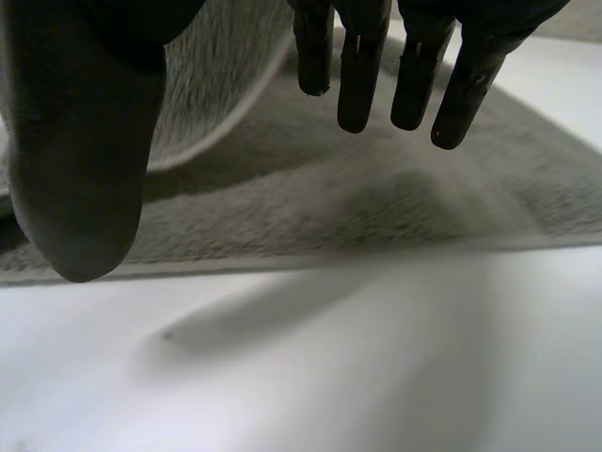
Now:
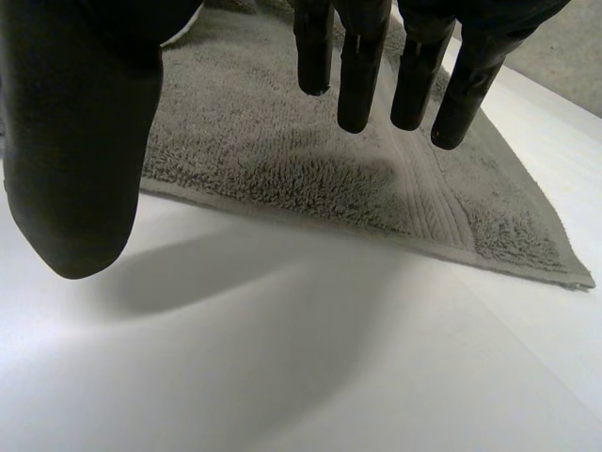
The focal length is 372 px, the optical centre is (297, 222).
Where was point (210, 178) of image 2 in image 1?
[259, 243]
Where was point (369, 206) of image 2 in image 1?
[418, 221]
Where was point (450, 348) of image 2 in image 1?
[553, 343]
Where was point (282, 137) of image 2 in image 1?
[314, 182]
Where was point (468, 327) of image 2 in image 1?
[565, 314]
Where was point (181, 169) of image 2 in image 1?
[232, 242]
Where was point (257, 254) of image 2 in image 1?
[326, 302]
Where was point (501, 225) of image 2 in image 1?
[561, 197]
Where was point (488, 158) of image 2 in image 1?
[522, 133]
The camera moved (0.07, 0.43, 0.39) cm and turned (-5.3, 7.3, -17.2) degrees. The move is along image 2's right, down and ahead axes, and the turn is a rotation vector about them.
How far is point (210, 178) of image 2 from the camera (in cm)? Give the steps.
Same point in image 1: (259, 243)
Lens distortion: small
Corrected for the turn = (259, 243) rotated by (5.3, -7.3, 17.2) degrees = (211, 189)
Disparity in y = 189 − 178 = 11 px
Pixels from centre = 189 − 222 = -33 px
Depth = (focal length × move down − pixels from centre × move ahead) / disparity = (372 × 0.43 − (-33) × 0.39) / 11 = (159.96 − (-12.87)) / 11 = 172.83 / 11 = 15.7 cm
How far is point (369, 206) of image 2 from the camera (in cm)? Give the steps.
Same point in image 1: (418, 221)
Lens distortion: small
Corrected for the turn = (418, 221) rotated by (5.3, -7.3, 17.2) degrees = (368, 215)
Disparity in y = 215 − 206 = 9 px, too small to triangulate
Depth by eye ≈ 17.5 cm
